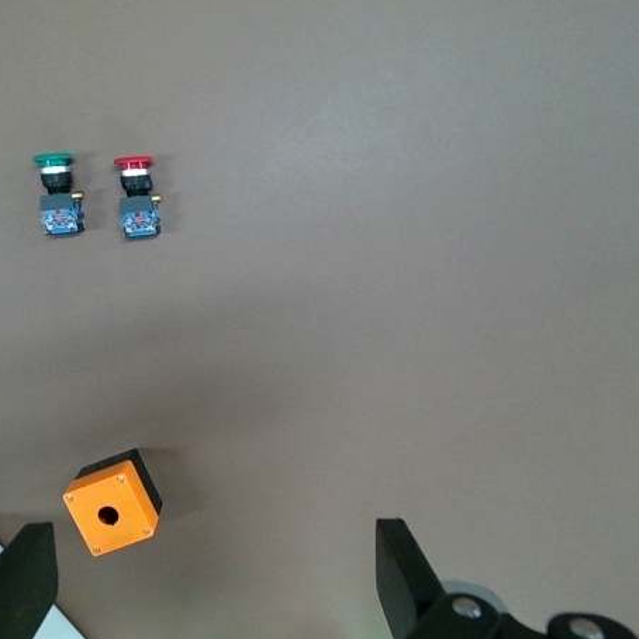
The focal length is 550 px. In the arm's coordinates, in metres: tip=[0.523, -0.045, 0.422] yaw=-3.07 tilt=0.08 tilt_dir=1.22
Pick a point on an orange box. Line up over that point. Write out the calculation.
Orange box: pixel (113, 501)
Going straight down, the gripper lands at: (252, 310)
Error right in the image ≈ -0.146 m
Error up in the image ≈ -0.193 m
Image right, in the arm's axes = (cos(yaw), sin(yaw)) = (cos(-3.07), sin(-3.07)) = (-0.997, -0.072)
Image up, in the arm's axes = (-sin(yaw), cos(yaw)) = (0.072, -0.997)
Move = error right · image right + error up · image up = -0.146 · (-0.997, -0.072) + (-0.193) · (0.072, -0.997) = (0.132, 0.203) m
New position = tip + move = (0.523, -0.045) + (0.132, 0.203) = (0.655, 0.158) m
Distance to move = √(0.132² + 0.203²) = 0.242 m
Lined up already (within 0.02 m)? 0.242 ≥ 0.02, so no
